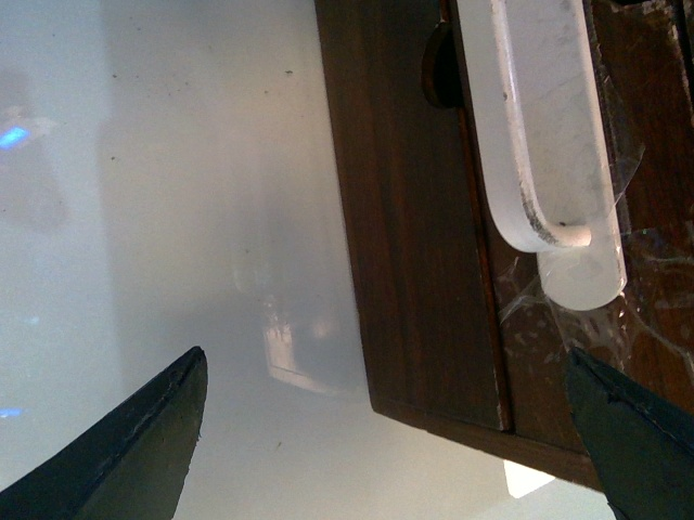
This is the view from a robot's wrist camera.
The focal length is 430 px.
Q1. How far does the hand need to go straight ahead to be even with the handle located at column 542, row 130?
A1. Still 70 millimeters.

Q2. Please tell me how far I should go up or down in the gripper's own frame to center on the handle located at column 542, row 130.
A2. Shift 37 millimeters up.

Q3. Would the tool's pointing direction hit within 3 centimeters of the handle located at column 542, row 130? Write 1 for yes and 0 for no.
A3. 0

